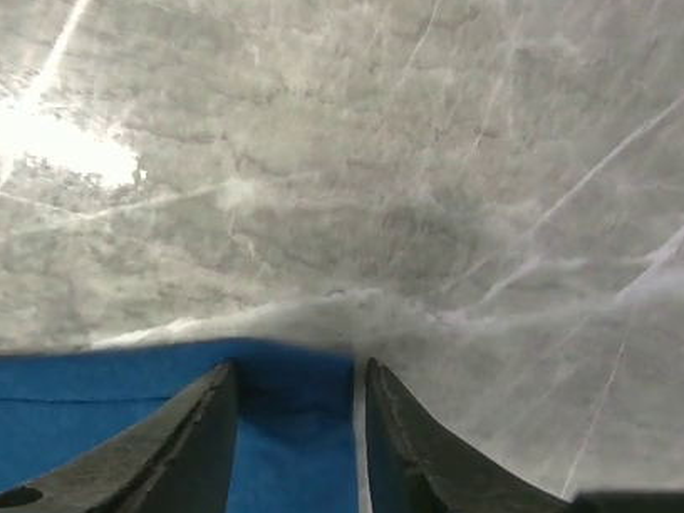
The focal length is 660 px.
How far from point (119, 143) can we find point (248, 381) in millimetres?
60

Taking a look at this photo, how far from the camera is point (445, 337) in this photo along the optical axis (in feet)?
0.473

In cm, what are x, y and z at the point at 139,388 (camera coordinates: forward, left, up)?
(15.2, 4.8, -3.1)

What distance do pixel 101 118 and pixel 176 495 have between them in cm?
7.3

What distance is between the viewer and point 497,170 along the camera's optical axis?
128 mm

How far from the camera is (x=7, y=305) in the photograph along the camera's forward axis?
0.145 meters

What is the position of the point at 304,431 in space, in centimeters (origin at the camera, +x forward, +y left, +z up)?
(15.7, 0.9, -4.2)

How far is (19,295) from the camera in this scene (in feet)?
0.471

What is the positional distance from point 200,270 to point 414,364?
5.2cm

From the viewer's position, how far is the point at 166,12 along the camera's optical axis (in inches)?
4.64

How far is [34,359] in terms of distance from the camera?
0.150 meters

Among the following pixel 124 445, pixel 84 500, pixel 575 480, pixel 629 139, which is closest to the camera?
pixel 84 500

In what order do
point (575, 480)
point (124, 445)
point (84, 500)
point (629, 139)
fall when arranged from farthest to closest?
point (575, 480) → point (629, 139) → point (124, 445) → point (84, 500)

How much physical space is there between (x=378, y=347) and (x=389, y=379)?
0.049 ft

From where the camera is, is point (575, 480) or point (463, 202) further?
point (575, 480)

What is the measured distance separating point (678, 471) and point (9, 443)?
0.166m

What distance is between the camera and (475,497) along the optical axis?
0.076 m

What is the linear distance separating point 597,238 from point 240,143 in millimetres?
73

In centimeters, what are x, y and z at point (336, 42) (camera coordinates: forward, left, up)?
(11.9, 0.1, 3.8)

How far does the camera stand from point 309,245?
0.136 meters

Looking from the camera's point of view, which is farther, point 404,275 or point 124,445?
point 404,275

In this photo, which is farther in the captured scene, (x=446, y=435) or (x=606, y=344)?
(x=606, y=344)

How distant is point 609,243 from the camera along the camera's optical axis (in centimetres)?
13.4
